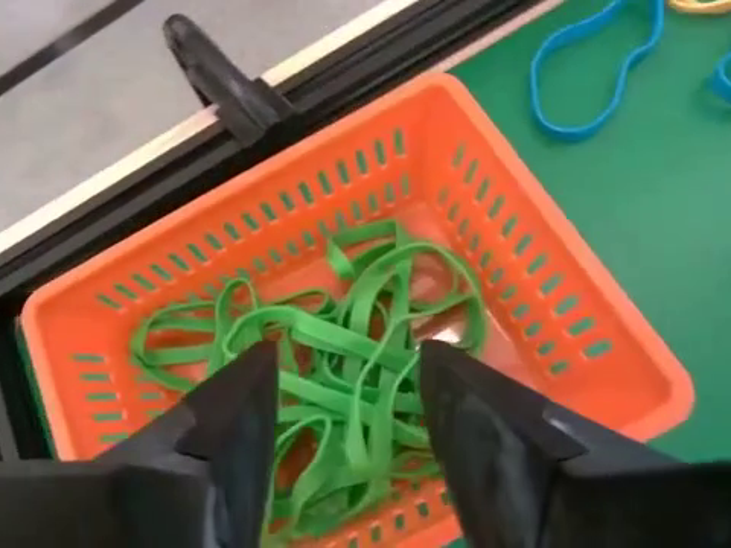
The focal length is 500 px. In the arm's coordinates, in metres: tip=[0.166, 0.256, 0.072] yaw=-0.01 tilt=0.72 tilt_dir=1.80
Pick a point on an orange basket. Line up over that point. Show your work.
Orange basket: pixel (414, 162)
Where the gripper would land: (365, 389)
Offset right in the picture ≈ 0.020 m
Offset up in the picture ≈ 0.077 m
Picture right, in the arm's axes = (cos(yaw), sin(yaw)) = (cos(-0.01), sin(-0.01)) = (1.000, -0.010)
Picture up, in the arm's axes = (-sin(yaw), cos(yaw)) = (0.010, 1.000)
Move = offset right * picture right + offset up * picture up = 0.020 * (1.000, -0.010) + 0.077 * (0.010, 1.000) = (0.021, 0.077) m
Goal = tip + move = (0.166, 0.256) + (0.021, 0.077) = (0.187, 0.333) m
Length of the move = sqrt(0.021^2 + 0.077^2) = 0.080 m
Lined up before moving (within 0.02 m)? 0.080 >= 0.02, so no
